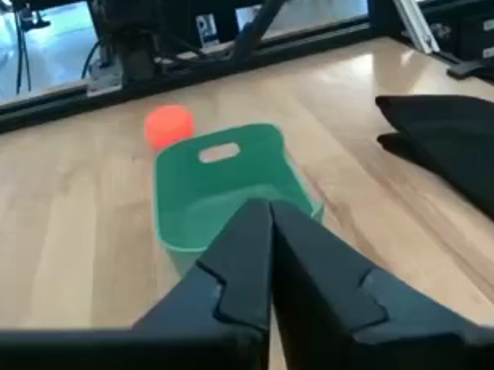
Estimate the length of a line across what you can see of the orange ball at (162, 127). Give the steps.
Physical size: about 5.3 cm
Opposite edges: (144, 135), (191, 115)
Size in pixels = sqrt((191 - 144)^2 + (135 - 115)^2) = 51 px
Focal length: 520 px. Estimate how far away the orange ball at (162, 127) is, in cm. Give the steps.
Depth = focal length * physical size / size in pixels = 520 * 5.3 / 51 = 54.0 cm
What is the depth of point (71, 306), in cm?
35.5
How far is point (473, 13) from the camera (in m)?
0.763
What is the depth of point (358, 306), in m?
0.063
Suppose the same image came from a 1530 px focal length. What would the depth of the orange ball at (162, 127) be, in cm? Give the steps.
Depth = focal length * physical size / size in pixels = 1530 * 5.3 / 51 = 159.0 cm
